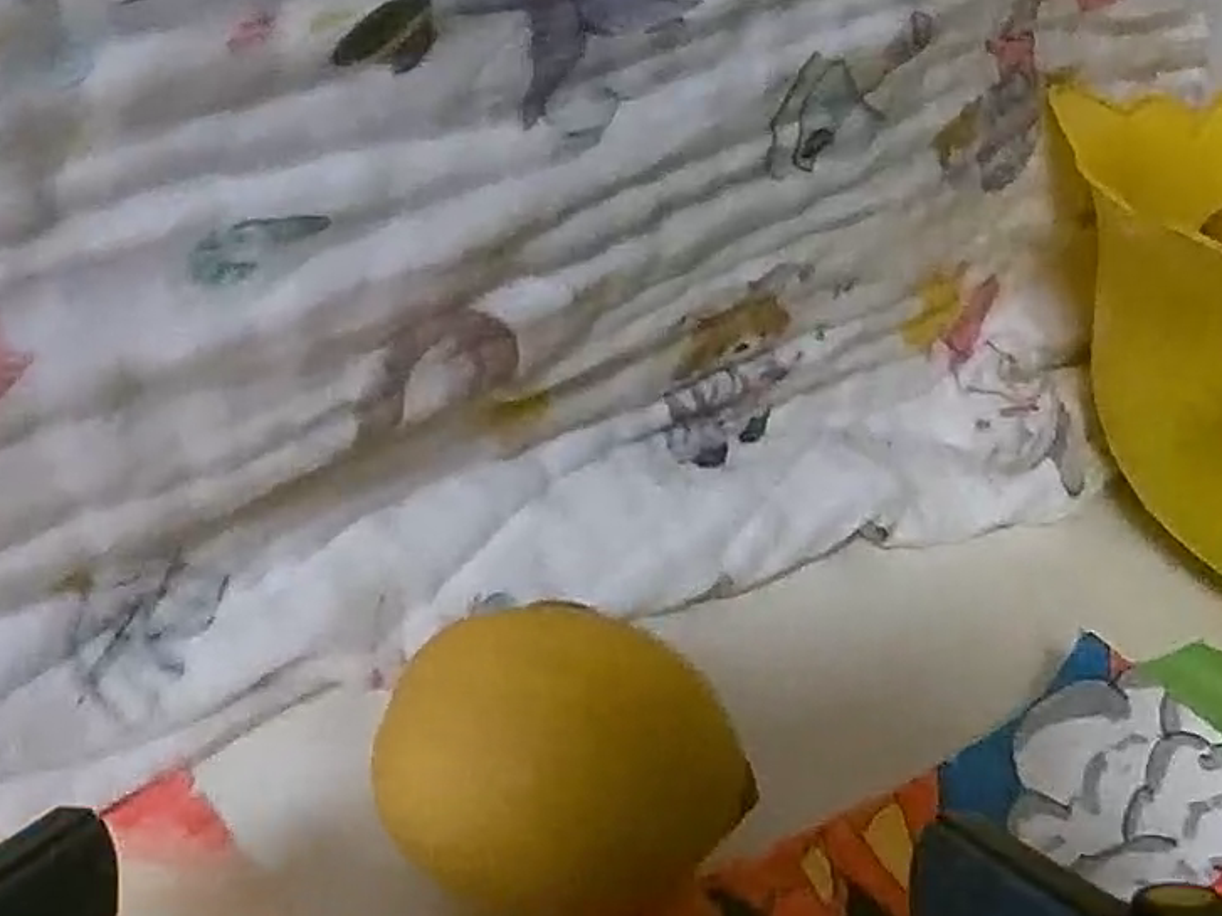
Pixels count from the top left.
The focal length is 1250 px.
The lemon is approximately six centimetres in width.
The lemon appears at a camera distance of nineteen centimetres.
